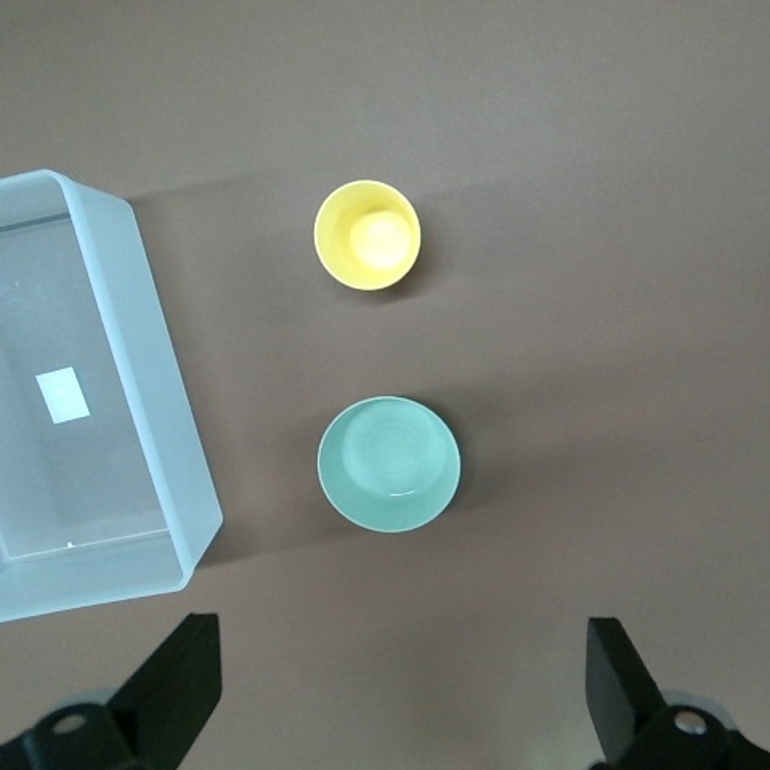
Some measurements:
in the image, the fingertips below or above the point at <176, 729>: above
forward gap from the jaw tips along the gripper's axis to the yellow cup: 37.4 cm
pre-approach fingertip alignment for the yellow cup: left 5.6 cm and up 17.0 cm
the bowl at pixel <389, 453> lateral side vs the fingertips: left
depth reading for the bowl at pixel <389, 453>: 56.5 cm
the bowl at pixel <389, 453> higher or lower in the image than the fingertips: higher
